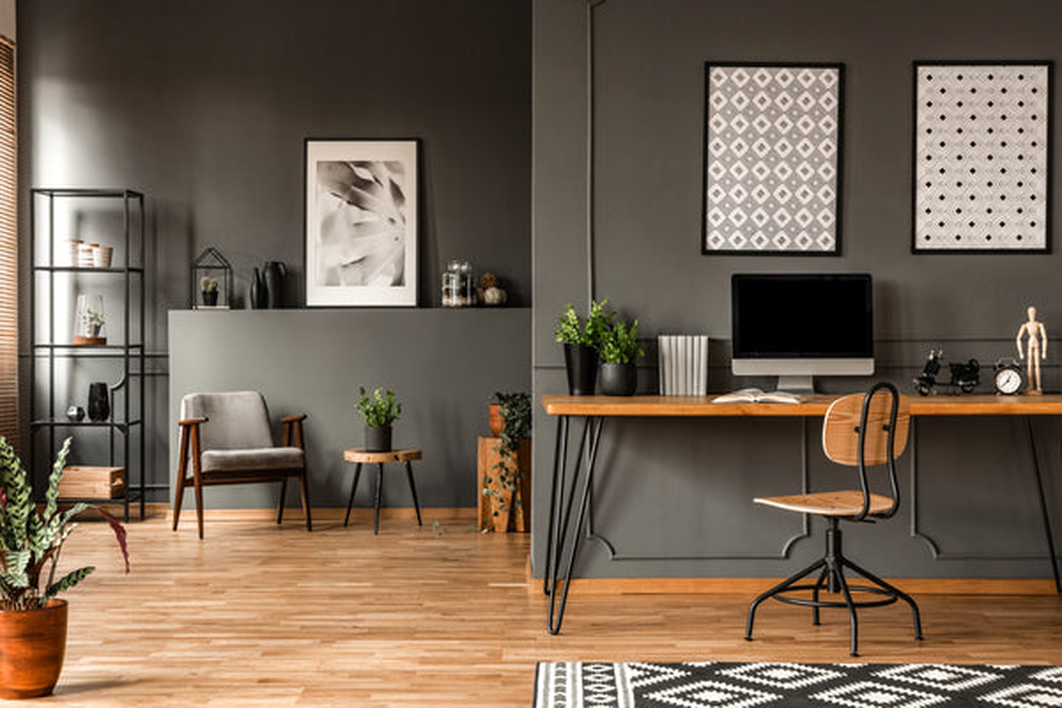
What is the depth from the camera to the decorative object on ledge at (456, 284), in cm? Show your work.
Edge pixels: (458, 261), (458, 307)
True span across the view ≈ 30.0 cm
Span in pixels = 307 - 261 = 46 px
Focal length ≈ 1040 px
Depth = focal length × true span / span in pixels = 1040 × 30.0 / 46 = 678.3 cm
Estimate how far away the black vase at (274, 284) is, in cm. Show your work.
Edge pixels: (274, 260), (274, 309)
True span across the view ≈ 31.4 cm
Span in pixels = 309 - 260 = 49 px
Depth = focal length × true span / span in pixels = 1040 × 31.4 / 49 = 666.4 cm
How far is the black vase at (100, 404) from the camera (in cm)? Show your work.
Edge pixels: (99, 382), (98, 422)
True span across the view ≈ 25.2 cm
Span in pixels = √((99 - 98)² + (422 - 382)²) = 40 px
Depth = focal length × true span / span in pixels = 1040 × 25.2 / 40 = 655.2 cm
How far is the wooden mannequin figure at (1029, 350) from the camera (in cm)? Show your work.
Edge pixels: (1031, 306), (1031, 394)
True span across the view ≈ 38.0 cm
Span in pixels = 394 - 306 = 88 px
Depth = focal length × true span / span in pixels = 1040 × 38.0 / 88 = 449.1 cm
